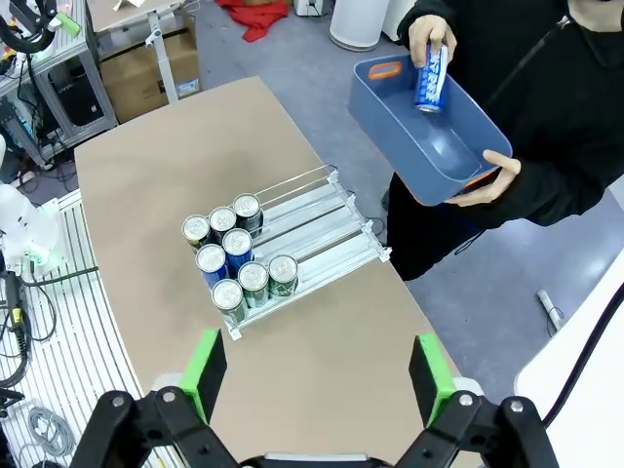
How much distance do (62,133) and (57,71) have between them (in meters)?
0.54

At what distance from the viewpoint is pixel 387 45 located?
8.080 feet

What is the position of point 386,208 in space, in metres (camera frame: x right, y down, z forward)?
(0.411, -0.196, 1.867)

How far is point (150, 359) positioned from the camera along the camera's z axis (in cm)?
63.2

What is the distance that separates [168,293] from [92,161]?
452 millimetres

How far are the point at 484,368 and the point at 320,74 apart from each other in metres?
2.10

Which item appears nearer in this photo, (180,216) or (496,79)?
(496,79)

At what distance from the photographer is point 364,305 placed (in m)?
0.72

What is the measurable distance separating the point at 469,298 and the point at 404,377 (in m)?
1.26

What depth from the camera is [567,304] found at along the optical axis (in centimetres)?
178.1

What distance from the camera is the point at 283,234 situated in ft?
2.52

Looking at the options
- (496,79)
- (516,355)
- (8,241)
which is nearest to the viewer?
(496,79)

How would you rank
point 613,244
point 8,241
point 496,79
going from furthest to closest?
point 613,244 → point 8,241 → point 496,79

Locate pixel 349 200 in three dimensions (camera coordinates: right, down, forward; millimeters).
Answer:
(90, -102, 809)

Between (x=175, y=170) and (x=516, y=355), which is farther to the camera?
(x=516, y=355)

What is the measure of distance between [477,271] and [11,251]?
6.777 feet

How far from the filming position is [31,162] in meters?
1.72

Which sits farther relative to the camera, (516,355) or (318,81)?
(318,81)

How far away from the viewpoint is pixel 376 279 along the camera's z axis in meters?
0.75

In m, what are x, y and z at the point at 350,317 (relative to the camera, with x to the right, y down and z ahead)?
(0.082, 0.150, 0.711)

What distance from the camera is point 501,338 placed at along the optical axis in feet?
5.46

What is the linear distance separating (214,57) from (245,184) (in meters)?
1.95

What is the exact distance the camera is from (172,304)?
0.68 metres
